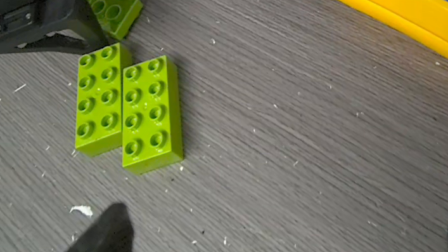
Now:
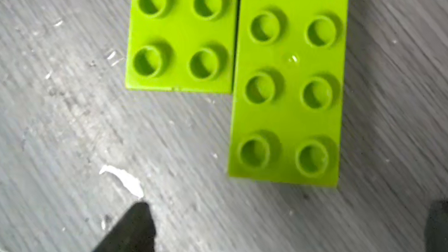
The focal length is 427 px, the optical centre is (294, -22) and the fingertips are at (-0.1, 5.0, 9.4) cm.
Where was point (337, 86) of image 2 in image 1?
[164, 107]
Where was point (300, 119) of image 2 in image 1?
[149, 126]
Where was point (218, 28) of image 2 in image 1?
[113, 106]
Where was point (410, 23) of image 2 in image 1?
[210, 80]
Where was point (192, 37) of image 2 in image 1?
[102, 114]
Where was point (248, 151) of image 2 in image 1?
[129, 150]
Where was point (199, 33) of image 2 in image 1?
[105, 111]
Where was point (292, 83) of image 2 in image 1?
[145, 113]
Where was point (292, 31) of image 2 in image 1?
[143, 94]
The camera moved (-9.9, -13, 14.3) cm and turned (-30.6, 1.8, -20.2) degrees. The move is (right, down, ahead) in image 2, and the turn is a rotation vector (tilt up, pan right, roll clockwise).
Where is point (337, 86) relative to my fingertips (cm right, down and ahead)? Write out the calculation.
Match in image 1: (164, 107)
Lens distortion: small
Without the rotation = (164, 107) rotated by (30.6, -1.8, 20.2) degrees = (151, -179)
Disparity in y = -179 − 86 = -265 px
Pixels from centre = -179 − (-22) = -157 px
Depth = (focal length × move down − pixels from centre × move ahead) / disparity = (427 × (-13) − (-157) × 14.3) / (-265) = (-5551 − (-2245.1)) / (-265) = -3305.9 / (-265) = 12.5 cm
Right of the camera ≈ 1.2 cm
Down from the camera ≈ 3.0 cm
From the fingertips = (right, down, depth) − fingertips = (1.2, 3.0, 12.5) − (-0.1, 5.0, 9.4) = (1.3, -2.0, 3.1) cm
Would closing now pinch that exact spot? no
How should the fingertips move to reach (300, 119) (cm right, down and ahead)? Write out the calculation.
Match in image 1: (149, 126)
Lens distortion: small
Without the rotation = (149, 126) rotated by (30.6, -1.8, 20.2) degrees = (133, -166)
Disparity in y = -166 − 119 = -285 px
Pixels from centre = -166 − (-22) = -144 px
Depth = (focal length × move down − pixels from centre × move ahead) / disparity = (427 × (-13) − (-144) × 14.3) / (-285) = (-5551 − (-2059.2)) / (-285) = -3491.8 / (-285) = 12.3 cm
Right of the camera ≈ 0.2 cm
Down from the camera ≈ 3.8 cm
From the fingertips = (right, down, depth) − fingertips = (0.2, 3.8, 12.3) − (-0.1, 5.0, 9.4) = (0.3, -1.2, 2.9) cm
Would closing now pinch that exact spot? no
